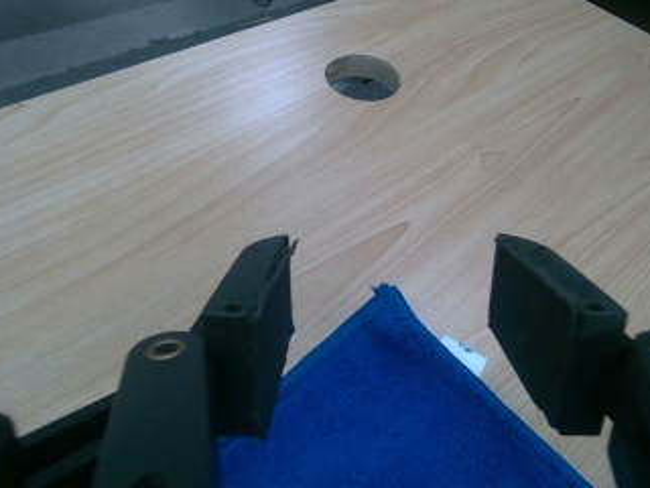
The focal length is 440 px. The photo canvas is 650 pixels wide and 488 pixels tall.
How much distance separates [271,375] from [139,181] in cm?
17.1

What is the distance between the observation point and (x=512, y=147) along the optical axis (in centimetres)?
25.8

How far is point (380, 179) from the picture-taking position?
0.772 ft

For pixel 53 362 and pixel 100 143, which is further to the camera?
pixel 100 143

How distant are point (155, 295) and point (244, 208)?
0.192 feet

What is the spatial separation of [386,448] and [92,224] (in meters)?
0.16

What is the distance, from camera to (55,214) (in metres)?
0.21

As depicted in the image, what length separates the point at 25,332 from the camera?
176 mm

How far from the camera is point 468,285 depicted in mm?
201

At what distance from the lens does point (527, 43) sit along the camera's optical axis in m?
0.33

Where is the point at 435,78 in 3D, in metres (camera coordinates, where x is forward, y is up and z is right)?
(0.292, 0.111, 0.075)

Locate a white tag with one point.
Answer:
(466, 352)

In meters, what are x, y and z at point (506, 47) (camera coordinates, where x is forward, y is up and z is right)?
(0.322, 0.147, 0.136)

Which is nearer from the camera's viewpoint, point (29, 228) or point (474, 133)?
point (29, 228)

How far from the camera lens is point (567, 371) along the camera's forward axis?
0.07 m

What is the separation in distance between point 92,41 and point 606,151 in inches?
54.30

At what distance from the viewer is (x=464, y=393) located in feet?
0.52

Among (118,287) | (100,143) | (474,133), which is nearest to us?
(118,287)
